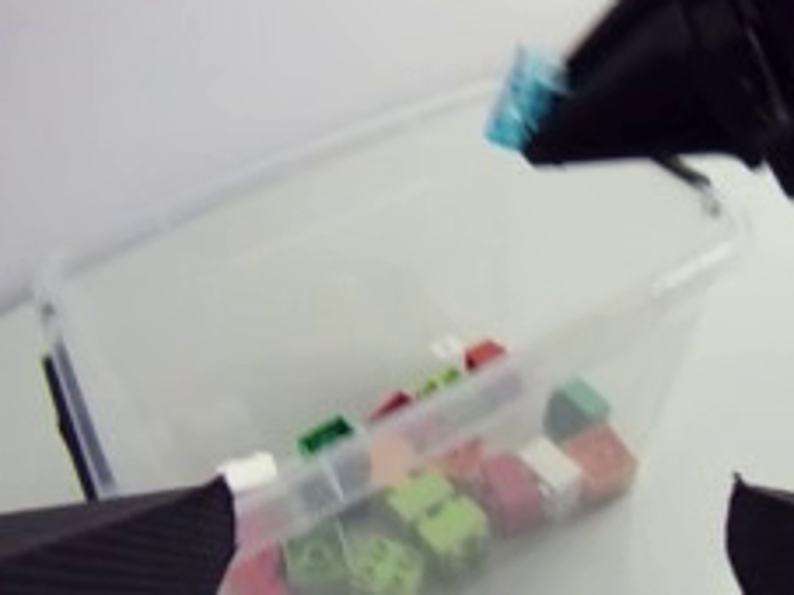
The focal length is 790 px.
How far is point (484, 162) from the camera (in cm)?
44.7
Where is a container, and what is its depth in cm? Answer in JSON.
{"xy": [383, 337], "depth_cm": 45.9}
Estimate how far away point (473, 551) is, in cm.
36.4
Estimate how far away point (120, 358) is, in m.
0.36
